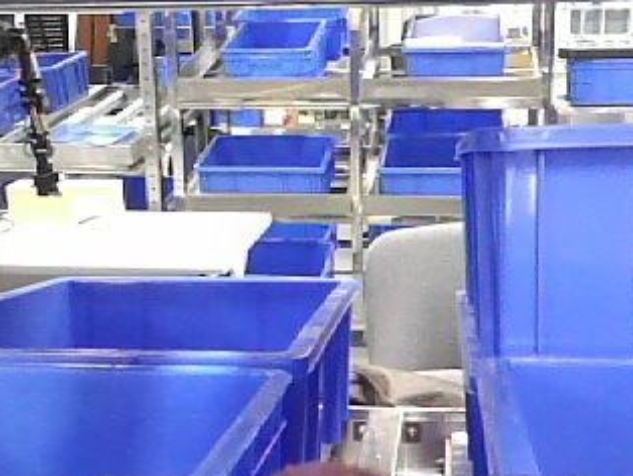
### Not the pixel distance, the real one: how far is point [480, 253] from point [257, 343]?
42.2 cm

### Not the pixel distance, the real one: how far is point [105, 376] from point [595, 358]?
30.5 cm

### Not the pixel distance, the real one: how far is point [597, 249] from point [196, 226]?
164.9 cm

